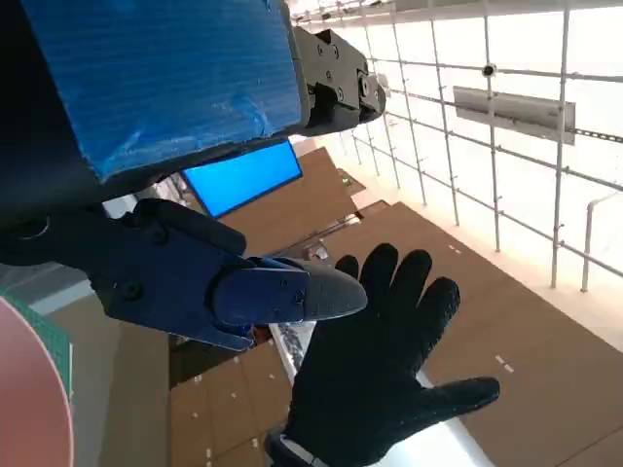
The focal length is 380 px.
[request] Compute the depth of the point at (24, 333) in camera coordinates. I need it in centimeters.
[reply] Around 30.0 cm
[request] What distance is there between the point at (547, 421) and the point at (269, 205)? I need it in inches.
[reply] Around 96.8 in
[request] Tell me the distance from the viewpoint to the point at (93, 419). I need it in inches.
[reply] Around 64.6 in
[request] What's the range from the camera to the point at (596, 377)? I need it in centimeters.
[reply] Around 176.3 cm
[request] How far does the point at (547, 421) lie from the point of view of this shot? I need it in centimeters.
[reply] Around 165.4 cm
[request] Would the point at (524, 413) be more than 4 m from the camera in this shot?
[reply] No
